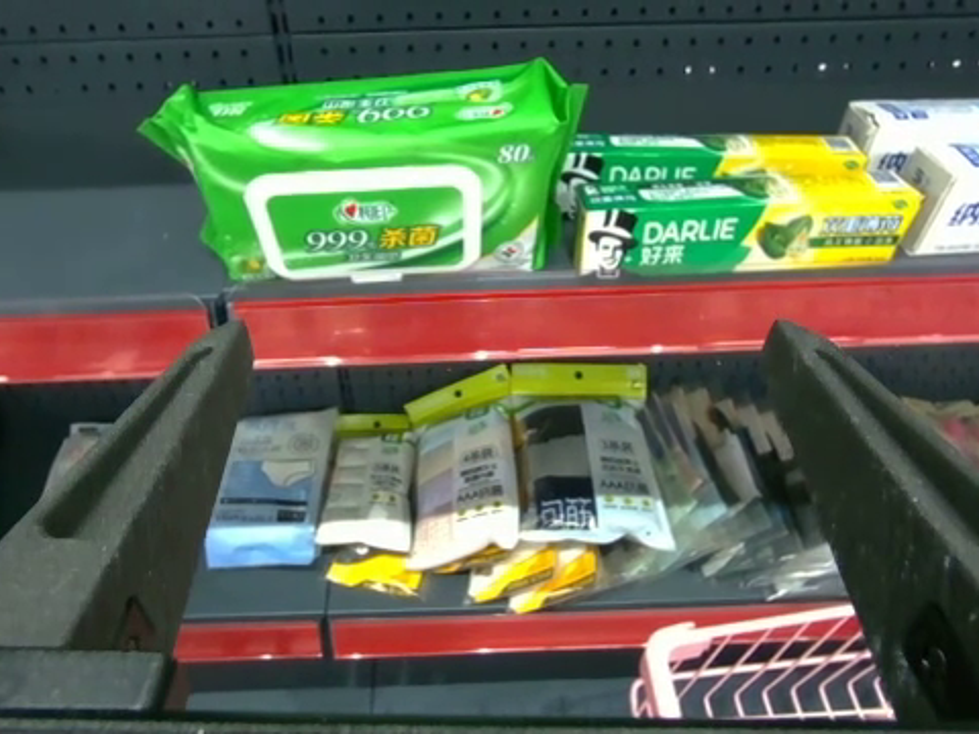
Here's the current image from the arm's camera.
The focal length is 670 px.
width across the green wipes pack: 10 centimetres
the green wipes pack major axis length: 18 centimetres
